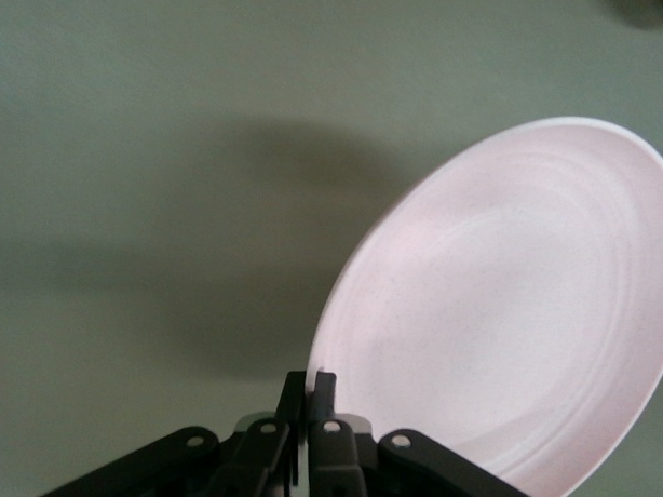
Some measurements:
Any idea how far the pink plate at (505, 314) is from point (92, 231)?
259 mm
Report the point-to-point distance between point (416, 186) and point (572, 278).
112 mm
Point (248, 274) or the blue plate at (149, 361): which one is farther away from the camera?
There isn't a blue plate in this view.
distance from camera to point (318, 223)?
307 mm
